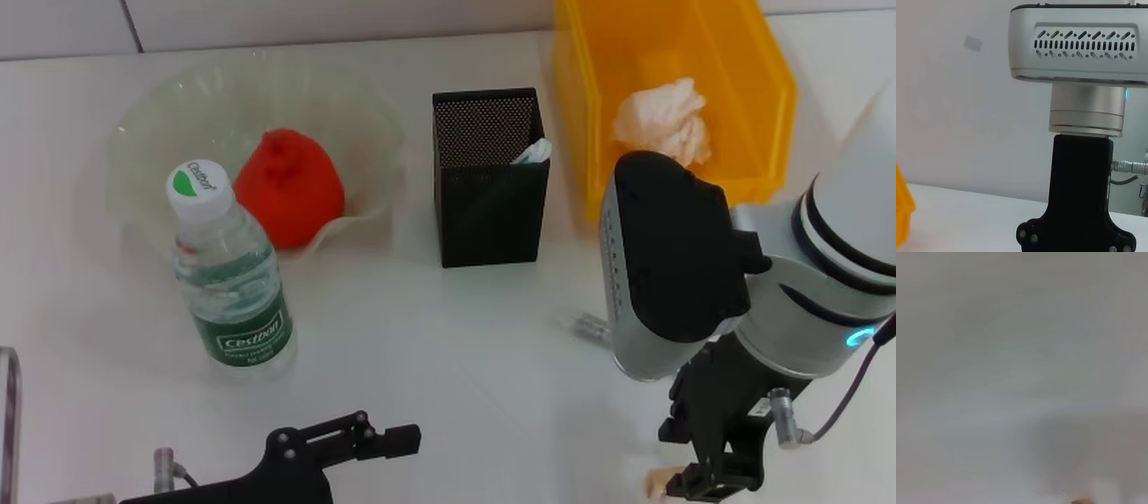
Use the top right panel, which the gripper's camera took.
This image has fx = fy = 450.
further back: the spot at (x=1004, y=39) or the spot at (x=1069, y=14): spot at (x=1004, y=39)
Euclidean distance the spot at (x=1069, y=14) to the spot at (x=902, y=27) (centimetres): 63.7
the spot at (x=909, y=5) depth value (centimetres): 82.2
